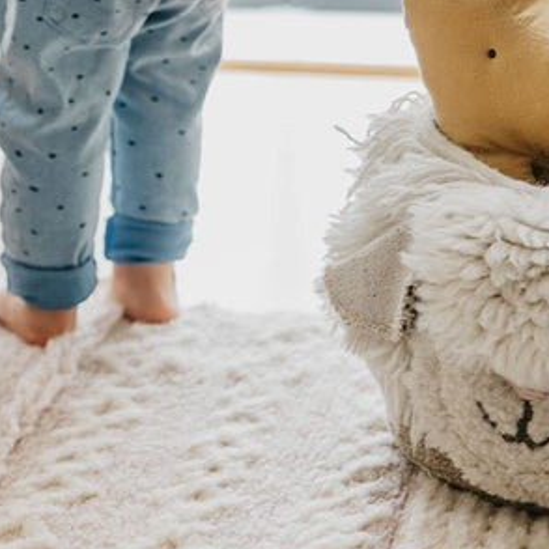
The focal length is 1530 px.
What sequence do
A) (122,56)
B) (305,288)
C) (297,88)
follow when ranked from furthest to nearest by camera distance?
1. (297,88)
2. (305,288)
3. (122,56)

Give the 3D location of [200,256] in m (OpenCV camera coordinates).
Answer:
(-0.07, -0.02, 1.38)

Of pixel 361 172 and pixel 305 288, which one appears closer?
pixel 361 172

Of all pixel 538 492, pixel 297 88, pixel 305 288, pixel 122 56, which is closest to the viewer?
pixel 538 492

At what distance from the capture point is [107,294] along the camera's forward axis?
123cm

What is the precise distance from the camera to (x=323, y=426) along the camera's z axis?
105cm

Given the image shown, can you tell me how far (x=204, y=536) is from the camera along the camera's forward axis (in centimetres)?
92

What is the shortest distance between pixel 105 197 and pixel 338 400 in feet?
1.75

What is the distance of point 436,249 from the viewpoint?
87cm

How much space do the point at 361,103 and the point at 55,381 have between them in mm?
824

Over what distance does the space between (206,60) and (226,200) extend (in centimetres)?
34

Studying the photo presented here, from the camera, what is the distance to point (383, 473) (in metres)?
0.99

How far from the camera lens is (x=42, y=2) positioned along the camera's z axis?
41.0 inches

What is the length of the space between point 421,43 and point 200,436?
0.98 feet

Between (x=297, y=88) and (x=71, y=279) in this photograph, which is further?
(x=297, y=88)

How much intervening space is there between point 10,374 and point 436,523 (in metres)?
0.35

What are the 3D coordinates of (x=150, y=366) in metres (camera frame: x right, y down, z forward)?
(-0.09, 0.07, 1.12)

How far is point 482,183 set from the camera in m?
0.90

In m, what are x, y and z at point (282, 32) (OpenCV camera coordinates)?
(0.01, -0.33, 2.05)

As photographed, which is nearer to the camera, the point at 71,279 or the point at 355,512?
the point at 355,512

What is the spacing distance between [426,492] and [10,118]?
0.40 meters

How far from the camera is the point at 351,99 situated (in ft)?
6.02

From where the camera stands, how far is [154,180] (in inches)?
47.4
